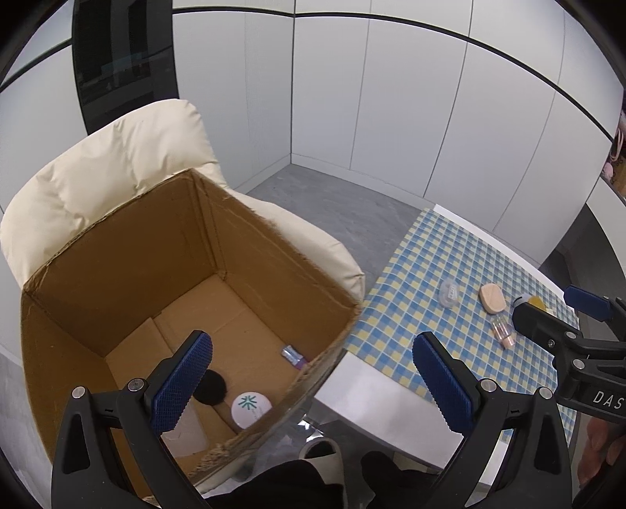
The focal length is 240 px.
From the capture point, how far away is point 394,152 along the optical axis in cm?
113.5

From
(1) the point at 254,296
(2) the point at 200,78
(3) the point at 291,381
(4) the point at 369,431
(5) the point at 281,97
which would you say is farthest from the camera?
(5) the point at 281,97

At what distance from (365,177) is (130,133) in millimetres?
1256

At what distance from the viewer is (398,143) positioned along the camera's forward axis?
3.574 ft

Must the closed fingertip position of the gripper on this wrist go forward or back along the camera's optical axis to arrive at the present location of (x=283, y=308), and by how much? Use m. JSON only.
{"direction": "forward", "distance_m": 0.165}

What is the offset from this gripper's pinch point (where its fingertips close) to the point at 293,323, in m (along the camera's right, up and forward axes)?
(-0.023, -0.040, 0.167)

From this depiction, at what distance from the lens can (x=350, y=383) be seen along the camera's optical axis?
28.2 cm

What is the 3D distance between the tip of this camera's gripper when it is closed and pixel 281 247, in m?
0.098

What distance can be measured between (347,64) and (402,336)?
1.256 m

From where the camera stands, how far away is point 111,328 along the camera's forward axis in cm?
27.5

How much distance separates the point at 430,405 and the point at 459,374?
0.266 metres

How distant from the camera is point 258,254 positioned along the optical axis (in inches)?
10.37

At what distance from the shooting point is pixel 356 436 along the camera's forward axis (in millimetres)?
621

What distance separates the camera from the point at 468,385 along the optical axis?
6.2cm

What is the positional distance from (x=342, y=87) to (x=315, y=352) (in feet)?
4.191

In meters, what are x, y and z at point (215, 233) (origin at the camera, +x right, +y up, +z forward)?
(-0.140, 0.045, 0.329)

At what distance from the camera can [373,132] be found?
1.115 meters

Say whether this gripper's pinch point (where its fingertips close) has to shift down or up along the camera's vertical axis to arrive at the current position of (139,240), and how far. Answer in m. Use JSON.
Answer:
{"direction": "up", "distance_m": 0.067}

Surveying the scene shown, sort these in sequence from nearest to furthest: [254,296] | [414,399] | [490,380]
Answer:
[490,380] → [414,399] → [254,296]

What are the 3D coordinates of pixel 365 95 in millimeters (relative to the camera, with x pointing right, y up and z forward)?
(277, 865, 983)

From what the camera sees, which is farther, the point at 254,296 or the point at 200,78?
the point at 200,78

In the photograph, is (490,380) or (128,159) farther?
(128,159)

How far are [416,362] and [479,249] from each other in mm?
497

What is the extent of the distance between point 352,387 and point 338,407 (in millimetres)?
32

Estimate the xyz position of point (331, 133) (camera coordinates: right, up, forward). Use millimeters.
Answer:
(115, 765, 1249)

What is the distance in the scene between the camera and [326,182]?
4.609 ft

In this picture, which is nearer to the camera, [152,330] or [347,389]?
[347,389]
